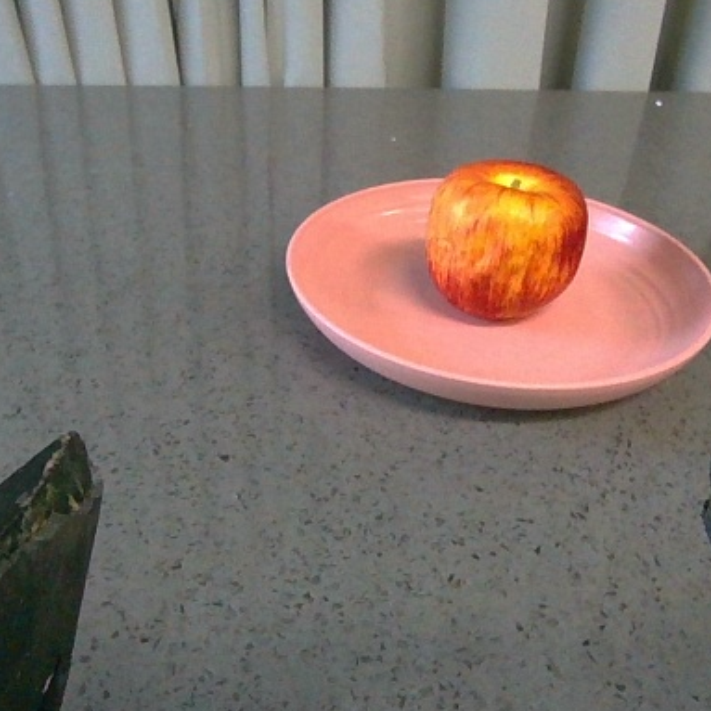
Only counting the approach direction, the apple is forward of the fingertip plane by 8 inches.
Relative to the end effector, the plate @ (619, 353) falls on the right.
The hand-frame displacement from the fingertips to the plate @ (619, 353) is 5 inches to the right, 4 inches down and 7 inches forward.
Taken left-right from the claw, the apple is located 3 inches to the right.
